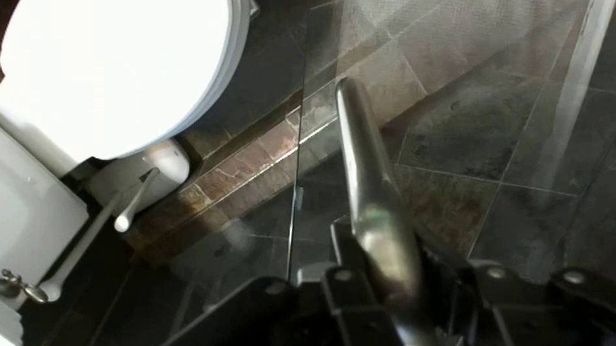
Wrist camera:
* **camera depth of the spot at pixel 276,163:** 121.4 cm
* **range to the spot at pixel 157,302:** 123.8 cm
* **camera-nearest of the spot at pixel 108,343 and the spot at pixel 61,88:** the spot at pixel 61,88
